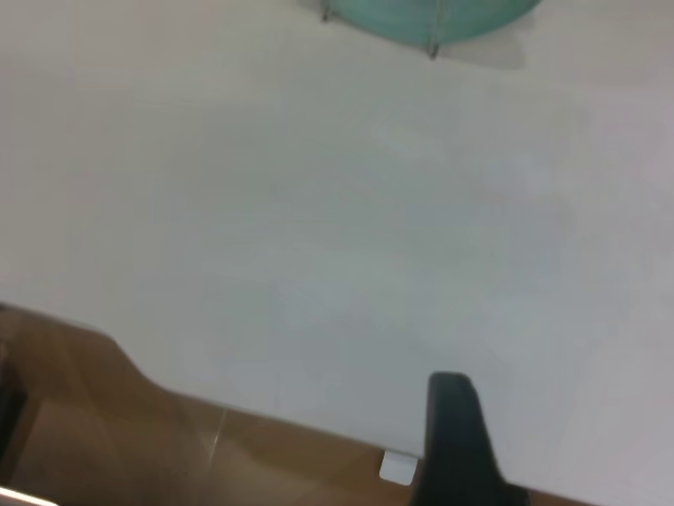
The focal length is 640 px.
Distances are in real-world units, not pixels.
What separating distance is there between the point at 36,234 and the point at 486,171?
0.303 metres

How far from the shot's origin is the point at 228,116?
45.2cm

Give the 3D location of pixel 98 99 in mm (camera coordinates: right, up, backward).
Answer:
(-165, 106, -449)

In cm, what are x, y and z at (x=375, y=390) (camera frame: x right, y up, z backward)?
(2.4, -8.6, -40.0)

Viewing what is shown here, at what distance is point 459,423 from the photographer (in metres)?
0.103

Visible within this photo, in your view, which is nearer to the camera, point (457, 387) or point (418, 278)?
point (457, 387)

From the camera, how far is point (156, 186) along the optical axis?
17.00 inches

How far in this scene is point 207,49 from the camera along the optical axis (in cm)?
46.8

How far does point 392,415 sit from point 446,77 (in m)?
0.246

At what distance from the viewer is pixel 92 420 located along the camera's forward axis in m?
1.076

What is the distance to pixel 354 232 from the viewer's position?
1.418 ft

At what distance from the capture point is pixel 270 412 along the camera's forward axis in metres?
0.392

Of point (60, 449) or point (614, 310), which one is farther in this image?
point (60, 449)

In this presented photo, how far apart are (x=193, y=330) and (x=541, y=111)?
0.290 metres

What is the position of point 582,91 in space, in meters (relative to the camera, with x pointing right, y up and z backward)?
(0.180, 0.119, -0.481)

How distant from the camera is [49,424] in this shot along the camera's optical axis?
1.059 metres

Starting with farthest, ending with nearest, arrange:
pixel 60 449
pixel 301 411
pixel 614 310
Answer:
pixel 60 449
pixel 614 310
pixel 301 411

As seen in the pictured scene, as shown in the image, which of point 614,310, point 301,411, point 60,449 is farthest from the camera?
point 60,449

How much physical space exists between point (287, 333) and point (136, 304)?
9.7 centimetres

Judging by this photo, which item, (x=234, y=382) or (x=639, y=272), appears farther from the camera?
(x=639, y=272)

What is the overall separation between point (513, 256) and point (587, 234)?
0.181 feet

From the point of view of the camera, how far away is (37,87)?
44.8 cm

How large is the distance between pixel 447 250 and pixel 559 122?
13.2 centimetres
